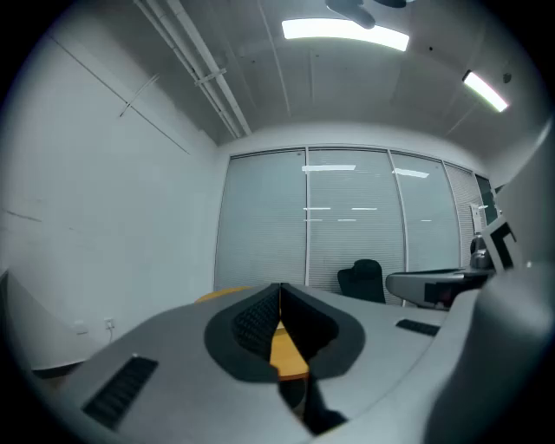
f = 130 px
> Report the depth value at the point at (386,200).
The picture puts the point at (386,200) at a depth of 1.18 m.
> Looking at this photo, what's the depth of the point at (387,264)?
The camera is separated from the point at (387,264) by 1.06 m.
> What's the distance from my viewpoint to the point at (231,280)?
The camera is separated from the point at (231,280) by 1.28 m.
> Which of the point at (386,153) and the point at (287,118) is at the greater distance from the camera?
As for the point at (386,153) and the point at (287,118), the farther away is the point at (287,118).
